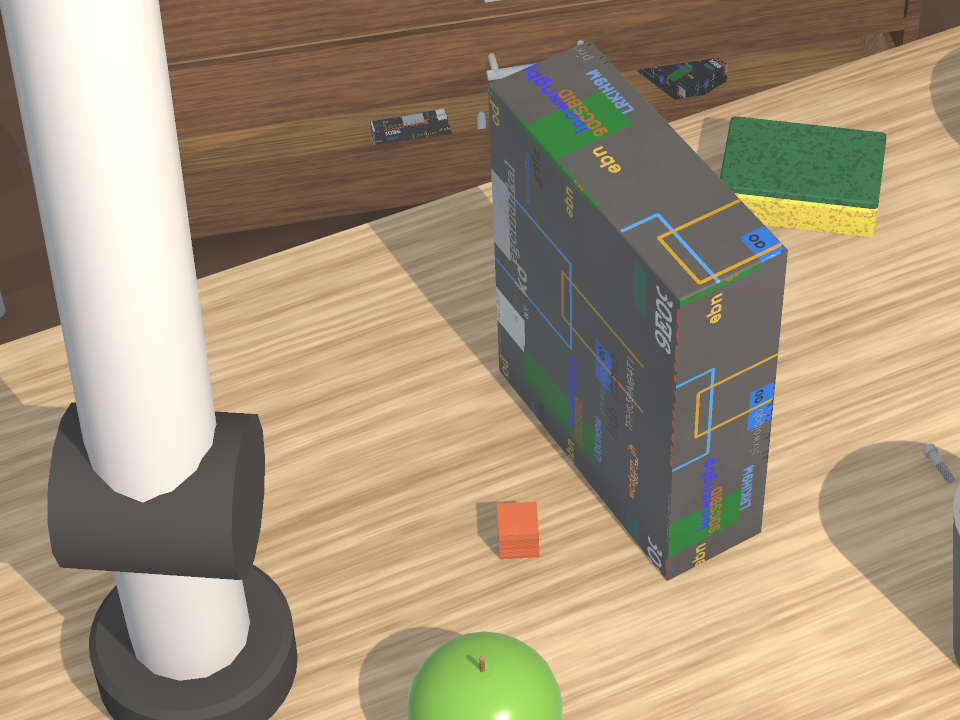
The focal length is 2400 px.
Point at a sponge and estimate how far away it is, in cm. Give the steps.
Location: (806, 174)
Edge pixels: (722, 167), (880, 185)
Size in the image = sqrt((880 - 722)^2 + (185 - 167)^2) = 159 px
Actual size ≈ 9.3 cm
Depth = focal length * actual size / size in the image = 2400 * 9.3 / 159 = 140.4 cm
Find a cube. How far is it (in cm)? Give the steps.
Location: (518, 530)
Edge pixels: (516, 503), (519, 557)
Size in the image = sqrt((519 - 516)^2 + (557 - 503)^2) = 54 px
Actual size ≈ 2.9 cm
Depth = focal length * actual size / size in the image = 2400 * 2.9 / 54 = 128.9 cm
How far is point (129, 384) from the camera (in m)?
1.032
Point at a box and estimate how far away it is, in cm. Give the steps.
Location: (634, 306)
Edge pixels: (489, 116), (767, 465)
Size in the image = sqrt((767 - 489)^2 + (465 - 116)^2) = 446 px
Actual size ≈ 22.8 cm
Depth = focal length * actual size / size in the image = 2400 * 22.8 / 446 = 122.7 cm
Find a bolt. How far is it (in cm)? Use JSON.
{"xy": [938, 462], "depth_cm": 129.8}
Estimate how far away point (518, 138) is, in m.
1.185
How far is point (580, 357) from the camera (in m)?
1.235
